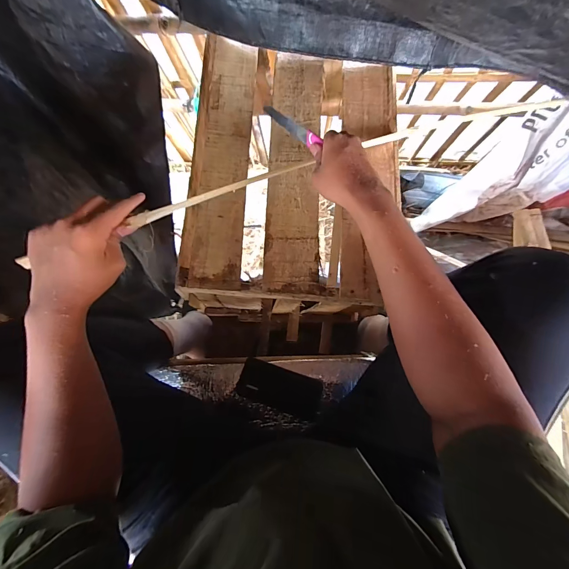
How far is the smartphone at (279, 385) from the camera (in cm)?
61.6
